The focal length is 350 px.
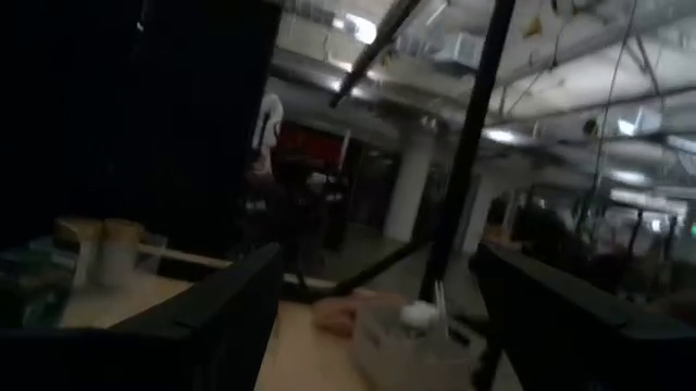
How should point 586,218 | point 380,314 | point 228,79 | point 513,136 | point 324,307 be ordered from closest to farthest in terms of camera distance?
point 380,314, point 324,307, point 228,79, point 586,218, point 513,136

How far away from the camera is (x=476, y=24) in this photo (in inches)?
149.96

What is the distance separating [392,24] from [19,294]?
120.09 inches

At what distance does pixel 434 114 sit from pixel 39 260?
4.82 meters

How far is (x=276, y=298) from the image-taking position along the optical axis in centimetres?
9.9

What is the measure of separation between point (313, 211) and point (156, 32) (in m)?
1.28

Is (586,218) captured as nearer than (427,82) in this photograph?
Yes

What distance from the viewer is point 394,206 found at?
4854 millimetres

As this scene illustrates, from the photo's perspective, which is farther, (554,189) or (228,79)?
(554,189)

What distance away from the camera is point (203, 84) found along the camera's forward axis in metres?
1.43

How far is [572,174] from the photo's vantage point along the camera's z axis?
4224 mm

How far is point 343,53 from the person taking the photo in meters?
4.56

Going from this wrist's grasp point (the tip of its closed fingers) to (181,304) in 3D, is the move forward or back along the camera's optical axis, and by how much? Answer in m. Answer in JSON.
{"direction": "back", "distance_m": 0.044}

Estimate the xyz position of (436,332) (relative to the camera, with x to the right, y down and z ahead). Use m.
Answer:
(0.160, 0.249, 0.651)

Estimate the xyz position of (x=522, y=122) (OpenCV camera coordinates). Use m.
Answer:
(2.262, -1.011, 4.599)

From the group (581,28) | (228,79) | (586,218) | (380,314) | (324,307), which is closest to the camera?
(380,314)

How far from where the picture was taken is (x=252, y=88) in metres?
1.45

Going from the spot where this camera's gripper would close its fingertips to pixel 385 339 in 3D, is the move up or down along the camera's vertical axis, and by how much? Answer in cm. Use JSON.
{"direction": "down", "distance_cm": 18.4}

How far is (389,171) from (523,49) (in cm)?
210.1

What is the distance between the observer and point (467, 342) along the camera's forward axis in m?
0.59

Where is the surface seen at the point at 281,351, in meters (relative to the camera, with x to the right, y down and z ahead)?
(-0.107, 0.237, 0.544)

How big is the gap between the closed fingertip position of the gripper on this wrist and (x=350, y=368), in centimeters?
50.1

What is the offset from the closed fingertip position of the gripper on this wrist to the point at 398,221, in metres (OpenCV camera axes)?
(0.654, 0.285, 4.756)

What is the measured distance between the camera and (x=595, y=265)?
400.7cm

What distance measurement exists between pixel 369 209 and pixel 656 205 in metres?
3.24

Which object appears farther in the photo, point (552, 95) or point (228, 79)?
point (552, 95)

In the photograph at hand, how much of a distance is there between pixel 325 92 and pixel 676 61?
3683 mm
